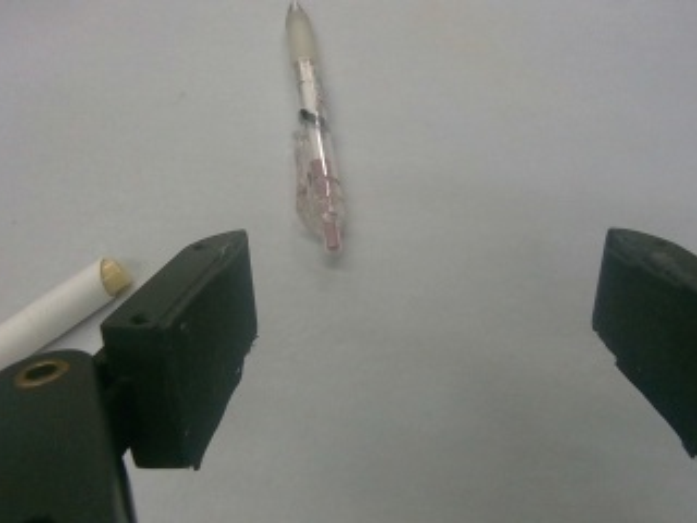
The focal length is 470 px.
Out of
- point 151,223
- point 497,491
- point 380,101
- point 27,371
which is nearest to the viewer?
point 27,371

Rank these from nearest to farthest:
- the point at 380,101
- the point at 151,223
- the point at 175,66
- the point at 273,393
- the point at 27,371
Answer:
the point at 27,371 → the point at 273,393 → the point at 151,223 → the point at 380,101 → the point at 175,66

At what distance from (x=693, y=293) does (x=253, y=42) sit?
21.8 cm

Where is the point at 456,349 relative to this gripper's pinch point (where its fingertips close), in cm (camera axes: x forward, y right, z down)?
(2.5, 1.3, 1.7)

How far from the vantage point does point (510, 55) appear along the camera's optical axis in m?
0.203

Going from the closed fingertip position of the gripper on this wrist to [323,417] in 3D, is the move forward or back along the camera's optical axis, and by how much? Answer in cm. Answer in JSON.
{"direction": "forward", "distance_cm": 2.0}

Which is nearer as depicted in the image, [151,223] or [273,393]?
[273,393]

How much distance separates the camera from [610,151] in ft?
0.552

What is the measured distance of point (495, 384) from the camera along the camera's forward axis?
0.129 meters

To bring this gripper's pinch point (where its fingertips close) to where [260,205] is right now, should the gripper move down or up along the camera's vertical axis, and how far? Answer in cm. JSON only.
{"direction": "up", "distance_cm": 2.9}

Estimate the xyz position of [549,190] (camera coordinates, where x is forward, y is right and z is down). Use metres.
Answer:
(0.162, 0.072, -0.025)

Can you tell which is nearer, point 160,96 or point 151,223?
point 151,223

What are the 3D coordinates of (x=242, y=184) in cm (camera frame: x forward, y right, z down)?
(18.2, -3.9, -2.9)

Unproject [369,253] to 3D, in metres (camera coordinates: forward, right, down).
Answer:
(0.158, 0.007, -0.003)

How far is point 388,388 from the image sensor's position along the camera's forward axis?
0.133 m

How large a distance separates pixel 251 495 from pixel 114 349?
70 mm

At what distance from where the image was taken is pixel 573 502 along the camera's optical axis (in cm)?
11.1

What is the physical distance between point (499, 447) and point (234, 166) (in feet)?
0.450

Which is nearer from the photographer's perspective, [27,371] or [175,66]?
[27,371]

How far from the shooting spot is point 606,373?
12.7 cm

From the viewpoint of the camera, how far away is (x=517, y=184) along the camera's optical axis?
0.166m

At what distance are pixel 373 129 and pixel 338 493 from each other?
13.2cm

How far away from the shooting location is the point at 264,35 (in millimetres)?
232

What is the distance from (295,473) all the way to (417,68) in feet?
0.550

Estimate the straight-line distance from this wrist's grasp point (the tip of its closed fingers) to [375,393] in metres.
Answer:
0.037

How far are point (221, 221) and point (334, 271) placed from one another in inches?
1.88

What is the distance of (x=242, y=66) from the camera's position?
22.1cm
